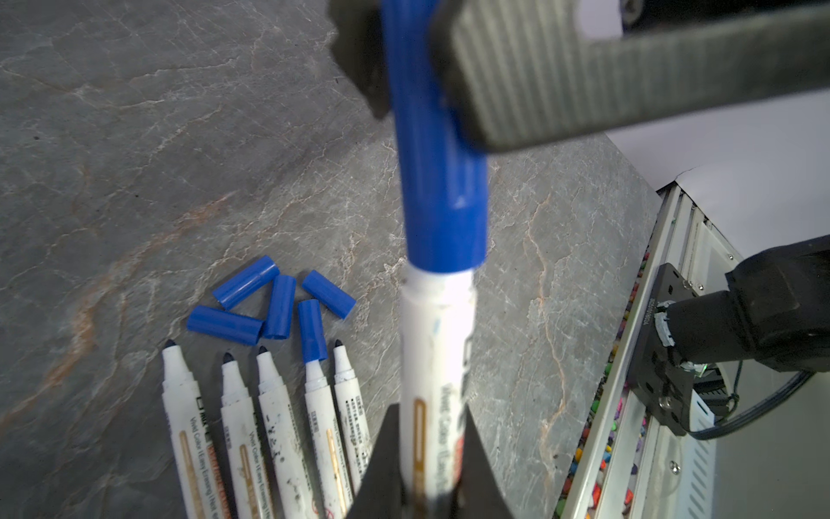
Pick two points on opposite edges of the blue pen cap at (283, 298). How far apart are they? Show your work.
Real size ≈ 3.4 cm
Opposite edges: (275, 338), (288, 276)
Apparent size = √((288 - 275)² + (338 - 276)²) = 63 px
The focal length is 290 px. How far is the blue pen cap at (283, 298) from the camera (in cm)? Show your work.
Depth = focal length × real size / apparent size = 290 × 3.4 / 63 = 15.7 cm
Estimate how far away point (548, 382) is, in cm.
24.1
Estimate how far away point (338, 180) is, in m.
0.23
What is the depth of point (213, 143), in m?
0.20
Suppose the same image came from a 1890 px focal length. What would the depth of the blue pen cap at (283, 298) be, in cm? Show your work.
Depth = focal length × real size / apparent size = 1890 × 3.4 / 63 = 102.0 cm
